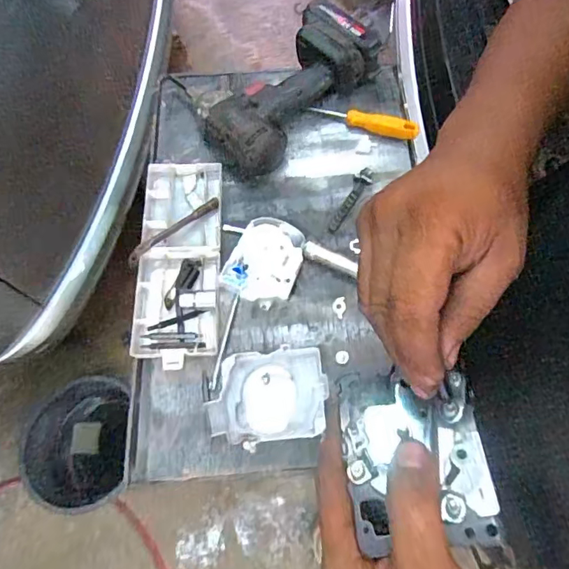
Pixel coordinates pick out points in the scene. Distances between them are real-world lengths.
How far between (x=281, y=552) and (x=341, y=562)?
3.756ft

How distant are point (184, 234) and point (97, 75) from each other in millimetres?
641

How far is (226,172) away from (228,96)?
0.090m

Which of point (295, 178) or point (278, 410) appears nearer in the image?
point (278, 410)

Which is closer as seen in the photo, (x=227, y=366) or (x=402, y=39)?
(x=227, y=366)

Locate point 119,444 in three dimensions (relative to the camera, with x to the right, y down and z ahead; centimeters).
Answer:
(-38.5, 36.0, 128.8)

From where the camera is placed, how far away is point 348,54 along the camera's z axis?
560mm

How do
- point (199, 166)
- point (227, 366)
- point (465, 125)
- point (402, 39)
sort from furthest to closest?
1. point (402, 39)
2. point (199, 166)
3. point (227, 366)
4. point (465, 125)

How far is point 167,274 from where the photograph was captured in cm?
55.7

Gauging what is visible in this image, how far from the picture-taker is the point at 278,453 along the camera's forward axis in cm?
51.3

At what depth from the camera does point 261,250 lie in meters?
0.536

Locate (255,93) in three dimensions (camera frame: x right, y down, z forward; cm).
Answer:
(-3.3, -22.8, 56.8)

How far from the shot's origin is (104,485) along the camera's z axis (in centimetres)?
127.0

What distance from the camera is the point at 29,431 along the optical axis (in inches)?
46.56

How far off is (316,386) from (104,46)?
2.731 feet

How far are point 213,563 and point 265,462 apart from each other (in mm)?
940

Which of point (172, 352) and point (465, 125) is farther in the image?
point (172, 352)

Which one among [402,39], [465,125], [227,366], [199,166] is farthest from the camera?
[402,39]

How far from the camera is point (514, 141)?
0.299m

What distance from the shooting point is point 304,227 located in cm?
57.0

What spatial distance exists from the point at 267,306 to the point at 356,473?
262 millimetres

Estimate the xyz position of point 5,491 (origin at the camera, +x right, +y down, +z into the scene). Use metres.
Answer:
(-0.650, 0.466, 1.312)

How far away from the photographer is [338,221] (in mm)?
569
